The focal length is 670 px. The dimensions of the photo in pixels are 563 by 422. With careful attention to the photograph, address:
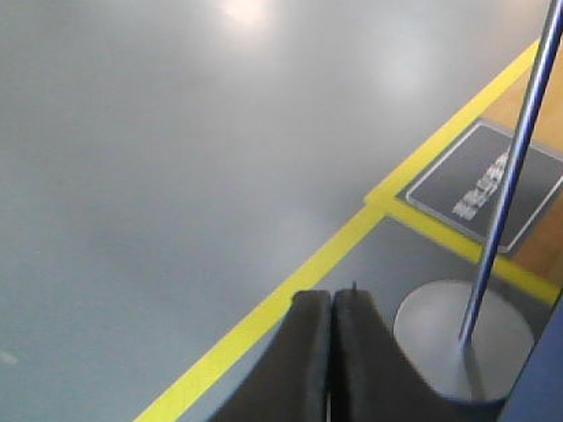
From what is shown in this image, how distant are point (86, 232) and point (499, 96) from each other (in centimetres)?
121.4

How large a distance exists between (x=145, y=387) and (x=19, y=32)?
1.313 meters

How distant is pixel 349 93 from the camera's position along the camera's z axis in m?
1.935

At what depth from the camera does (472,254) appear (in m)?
1.501

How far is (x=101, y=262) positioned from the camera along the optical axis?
4.785 ft

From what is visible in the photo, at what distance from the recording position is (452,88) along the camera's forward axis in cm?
198.0

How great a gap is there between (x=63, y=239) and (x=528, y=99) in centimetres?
103.3

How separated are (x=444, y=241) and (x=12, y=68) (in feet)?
4.215

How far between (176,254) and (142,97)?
0.589 meters

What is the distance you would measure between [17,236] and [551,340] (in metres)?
1.201

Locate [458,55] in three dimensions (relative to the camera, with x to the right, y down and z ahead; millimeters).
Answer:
(567, -501, 2115)

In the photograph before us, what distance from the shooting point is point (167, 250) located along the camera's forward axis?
148.8 cm

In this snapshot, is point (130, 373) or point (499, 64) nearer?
point (130, 373)

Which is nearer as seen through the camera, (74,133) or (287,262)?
(287,262)

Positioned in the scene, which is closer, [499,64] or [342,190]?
[342,190]

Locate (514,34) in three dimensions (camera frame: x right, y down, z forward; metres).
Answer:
(0.790, -0.599, 2.223)

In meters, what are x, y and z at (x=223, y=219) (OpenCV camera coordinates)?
(-0.132, 0.018, 1.560)

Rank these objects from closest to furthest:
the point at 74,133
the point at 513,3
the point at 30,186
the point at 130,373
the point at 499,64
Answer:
the point at 130,373 < the point at 30,186 < the point at 74,133 < the point at 499,64 < the point at 513,3

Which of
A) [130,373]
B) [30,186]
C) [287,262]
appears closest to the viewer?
[130,373]

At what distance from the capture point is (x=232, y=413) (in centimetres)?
8.3

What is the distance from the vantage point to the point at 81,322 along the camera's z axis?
4.426 feet

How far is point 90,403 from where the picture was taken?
1.232 metres

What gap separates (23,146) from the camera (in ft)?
5.616
